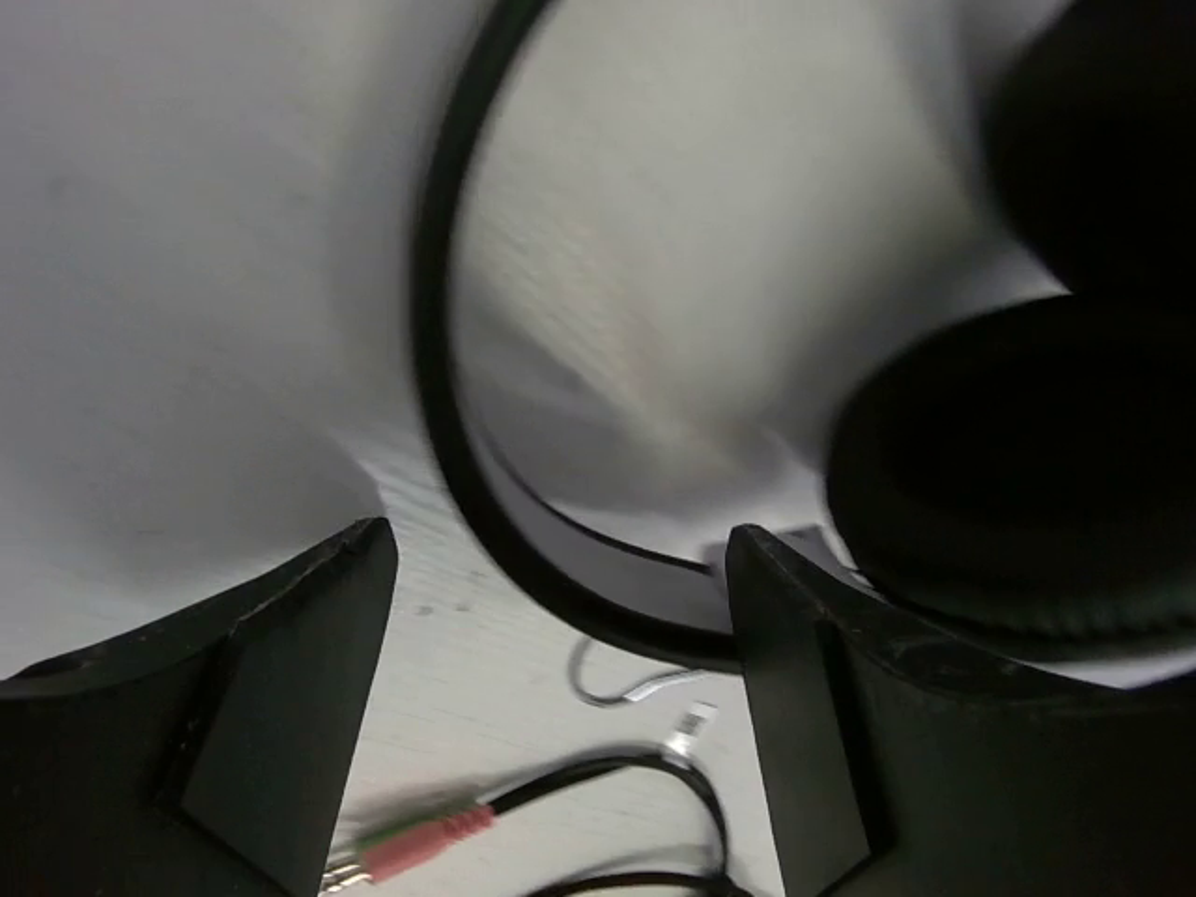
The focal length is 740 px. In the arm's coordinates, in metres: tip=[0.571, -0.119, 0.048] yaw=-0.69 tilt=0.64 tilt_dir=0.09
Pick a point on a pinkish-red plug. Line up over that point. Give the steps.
Pinkish-red plug: at (421, 841)
Spot straight below the gripper: (557, 538)
Error right in the picture ≈ -0.033 m
Error up in the picture ≈ -0.092 m
Picture right, in the arm's axes = (cos(yaw), sin(yaw)) = (cos(-0.69), sin(-0.69)) = (0.771, -0.637)
Picture up, in the arm's axes = (-sin(yaw), cos(yaw)) = (0.637, 0.771)
Move = error right * picture right + error up * picture up = -0.033 * (0.771, -0.637) + (-0.092) * (0.637, 0.771) = (-0.084, -0.050) m
New position = tip + move = (0.571, -0.119) + (-0.084, -0.050) = (0.487, -0.169) m
Length of the move = sqrt((-0.084)^2 + (-0.050)^2) = 0.098 m
Lined up before the move (within 0.02 m)? 0.098 >= 0.02, so no
